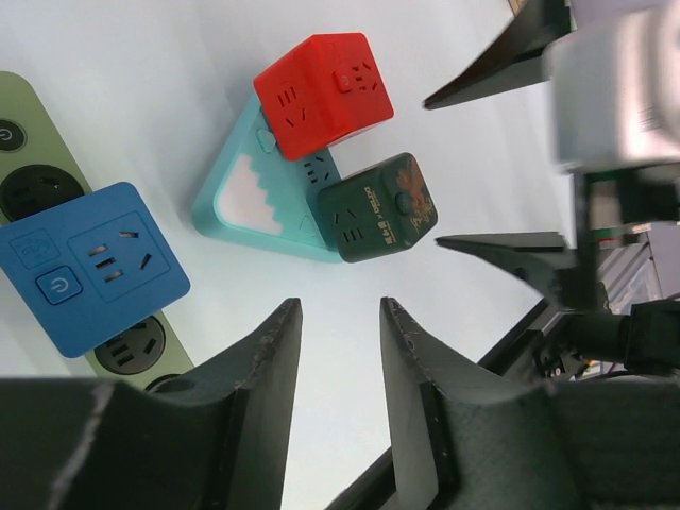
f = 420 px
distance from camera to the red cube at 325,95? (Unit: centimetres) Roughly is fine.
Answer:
24 cm
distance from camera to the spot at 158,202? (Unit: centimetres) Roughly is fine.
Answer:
28 cm
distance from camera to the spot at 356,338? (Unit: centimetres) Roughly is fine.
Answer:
36 cm
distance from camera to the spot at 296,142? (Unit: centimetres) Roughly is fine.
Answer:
27 cm
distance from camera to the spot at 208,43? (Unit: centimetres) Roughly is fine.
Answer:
30 cm
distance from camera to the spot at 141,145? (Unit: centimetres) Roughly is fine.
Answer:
27 cm
